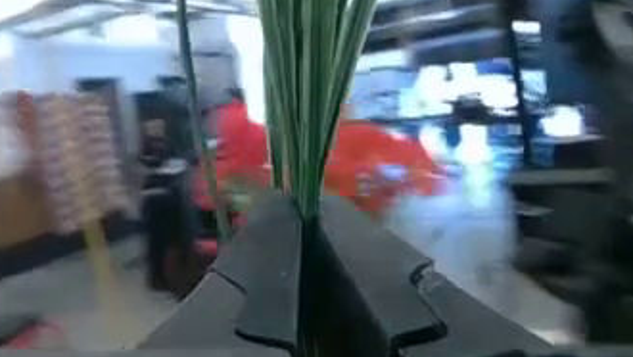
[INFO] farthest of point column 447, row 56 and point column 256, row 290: point column 447, row 56
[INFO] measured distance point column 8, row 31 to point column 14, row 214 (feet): 4
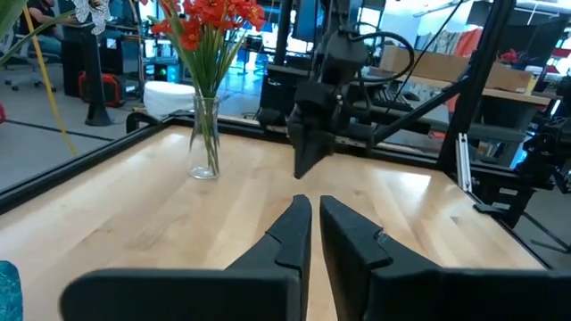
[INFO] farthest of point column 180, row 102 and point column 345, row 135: point column 180, row 102
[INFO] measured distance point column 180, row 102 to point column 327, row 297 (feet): 8
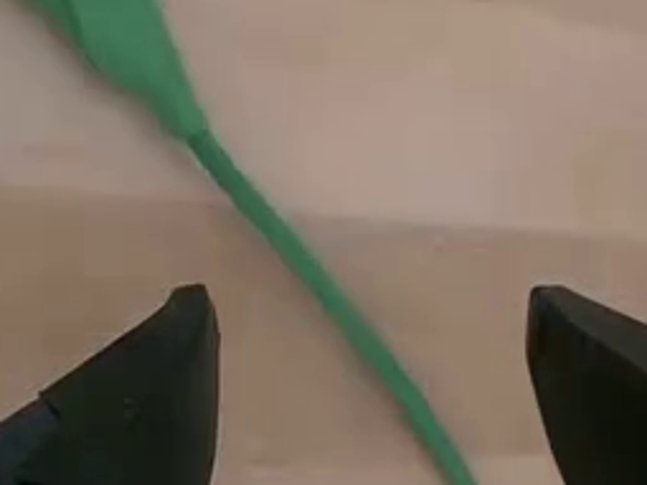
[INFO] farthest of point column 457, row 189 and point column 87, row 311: point column 457, row 189
